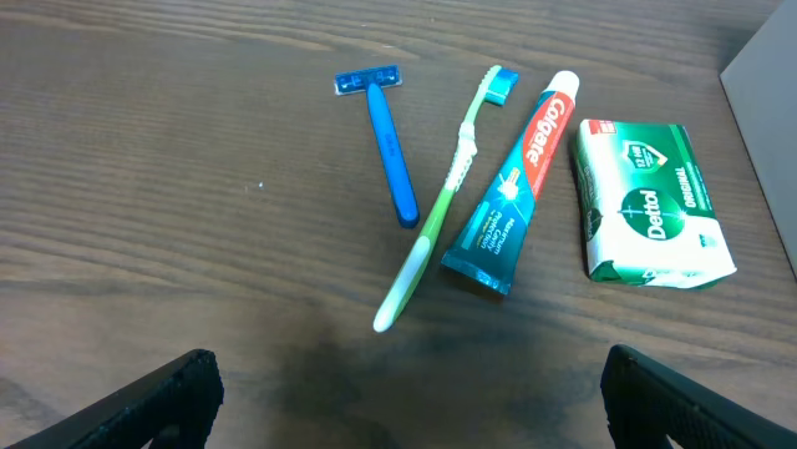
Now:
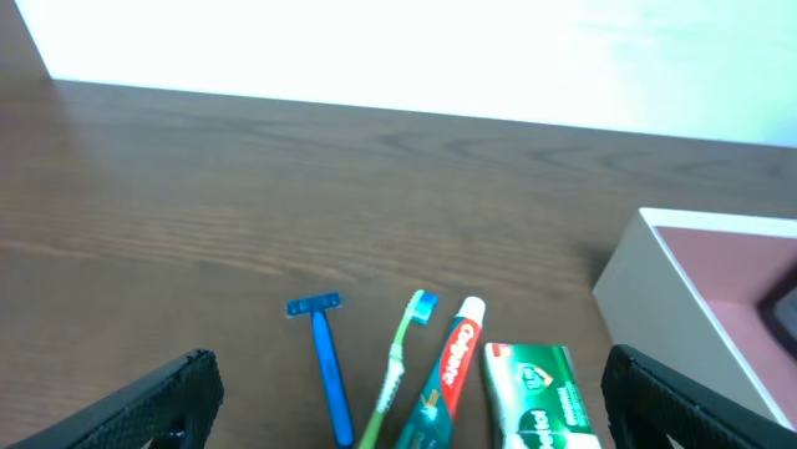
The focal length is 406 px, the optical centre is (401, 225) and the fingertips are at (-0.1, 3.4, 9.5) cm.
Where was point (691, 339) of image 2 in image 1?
out of view
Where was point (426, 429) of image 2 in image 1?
[504, 208]
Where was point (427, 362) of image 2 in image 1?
[505, 142]
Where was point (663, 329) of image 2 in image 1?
out of view
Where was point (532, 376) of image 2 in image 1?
[642, 154]
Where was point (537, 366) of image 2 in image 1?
[648, 144]
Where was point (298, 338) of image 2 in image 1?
[351, 115]
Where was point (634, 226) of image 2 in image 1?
out of view
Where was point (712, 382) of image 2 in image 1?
out of view
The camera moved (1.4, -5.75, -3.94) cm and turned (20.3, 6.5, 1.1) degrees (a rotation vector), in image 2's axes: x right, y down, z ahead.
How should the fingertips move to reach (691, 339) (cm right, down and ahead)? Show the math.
Same point in image 1: out of view, so can't triangulate
Estimated depth ≈ 21.8 cm
Right of the camera ≈ 15.8 cm
Down from the camera ≈ 6.2 cm
Offset = (right, down, depth) − fingertips = (15.8, 6.2, 21.8) − (-0.1, 3.4, 9.5) = (15.9, 2.8, 12.3) cm
Would closing now pinch that exact spot? no
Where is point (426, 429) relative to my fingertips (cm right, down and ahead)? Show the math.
Same point in image 1: (504, 208)
Lens distortion: small
With the camera's turn undone = (504, 208) rotated by (-20.3, -6.5, -1.1) degrees = (461, 353)
Parallax in y = 353 − 429 = -76 px
Pixels from centre = 353 − 225 = 128 px
Depth = (focal length × move down − pixels from centre × move ahead) / parallax = (406 × (-5.75) − 128 × (-3.94)) / (-76) = (-2334.5 − (-504.32)) / (-76) = -1830.18 / (-76) = 24.1 cm
Right of the camera = (x − centre x) × depth / focal length = (426 − 401) × 24.1 / 406 = 1.5 cm
Down from the camera = (y − centre y) × depth / focal length = (429 − 225) × 24.1 / 406 = 12.1 cm
Offset = (right, down, depth) − fingertips = (1.5, 12.1, 24.1) − (-0.1, 3.4, 9.5) = (1.6, 8.7, 14.6) cm
Would closing now pinch that exact spot? no
